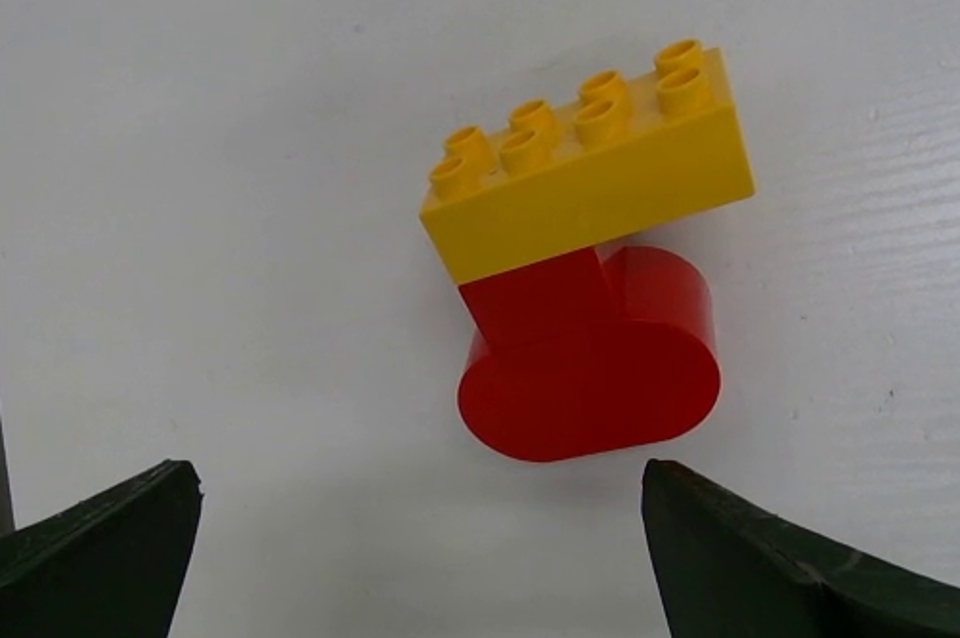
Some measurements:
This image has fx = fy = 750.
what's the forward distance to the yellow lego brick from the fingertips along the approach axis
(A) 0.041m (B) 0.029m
(A) 0.041m
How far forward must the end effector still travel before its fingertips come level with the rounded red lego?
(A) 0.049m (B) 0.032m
(B) 0.032m
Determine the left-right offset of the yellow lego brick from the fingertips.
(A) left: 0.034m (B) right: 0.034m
(B) right: 0.034m
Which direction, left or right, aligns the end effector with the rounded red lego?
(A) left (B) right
(B) right
